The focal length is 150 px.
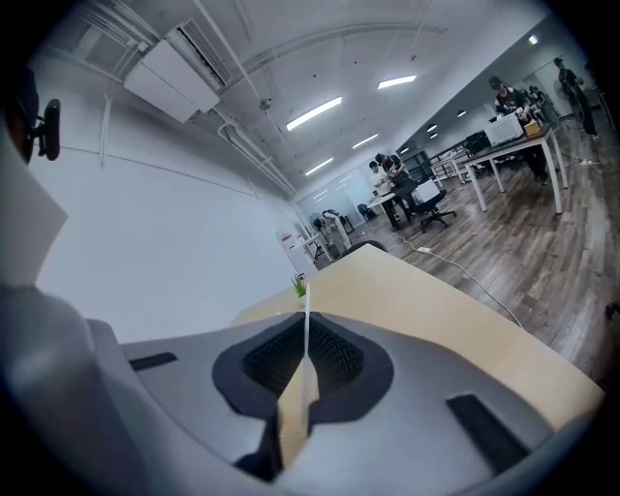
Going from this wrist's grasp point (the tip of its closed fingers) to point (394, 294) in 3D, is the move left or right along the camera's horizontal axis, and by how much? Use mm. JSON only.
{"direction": "right", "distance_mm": 222}

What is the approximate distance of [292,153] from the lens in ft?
14.42

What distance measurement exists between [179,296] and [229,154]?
319.8cm

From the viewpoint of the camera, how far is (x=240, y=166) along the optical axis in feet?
10.01

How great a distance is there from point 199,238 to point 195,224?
0.14 meters

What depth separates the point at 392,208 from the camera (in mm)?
3160

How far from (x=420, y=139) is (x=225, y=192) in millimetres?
6019

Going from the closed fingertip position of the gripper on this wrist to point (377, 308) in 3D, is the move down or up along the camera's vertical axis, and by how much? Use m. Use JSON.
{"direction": "down", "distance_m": 0.114}

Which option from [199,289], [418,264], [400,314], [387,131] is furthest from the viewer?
[387,131]

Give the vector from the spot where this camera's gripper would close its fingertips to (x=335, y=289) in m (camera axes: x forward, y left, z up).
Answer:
(0.445, -0.104, -0.133)

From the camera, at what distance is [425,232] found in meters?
2.06

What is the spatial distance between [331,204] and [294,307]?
5.02 m

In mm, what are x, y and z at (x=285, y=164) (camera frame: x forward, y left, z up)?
(4824, 909, 2756)

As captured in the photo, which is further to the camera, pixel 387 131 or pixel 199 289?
pixel 387 131

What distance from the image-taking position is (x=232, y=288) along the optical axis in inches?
42.68

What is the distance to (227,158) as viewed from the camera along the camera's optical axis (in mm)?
2480

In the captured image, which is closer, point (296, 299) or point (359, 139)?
point (296, 299)

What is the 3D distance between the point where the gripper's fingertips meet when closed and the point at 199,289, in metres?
1.03

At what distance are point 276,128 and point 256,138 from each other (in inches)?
36.04

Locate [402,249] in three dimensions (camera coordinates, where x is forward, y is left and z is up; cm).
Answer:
(208.3, -144.0, -12.4)

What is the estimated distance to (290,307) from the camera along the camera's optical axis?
0.62 metres

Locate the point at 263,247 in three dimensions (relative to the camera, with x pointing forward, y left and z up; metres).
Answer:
(2.025, 0.666, -0.084)

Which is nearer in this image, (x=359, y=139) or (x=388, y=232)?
(x=388, y=232)

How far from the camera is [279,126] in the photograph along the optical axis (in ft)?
9.70

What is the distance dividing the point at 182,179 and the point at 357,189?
5129 mm

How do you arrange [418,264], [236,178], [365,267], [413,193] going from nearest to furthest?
[365,267], [418,264], [413,193], [236,178]

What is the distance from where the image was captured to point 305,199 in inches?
210.76
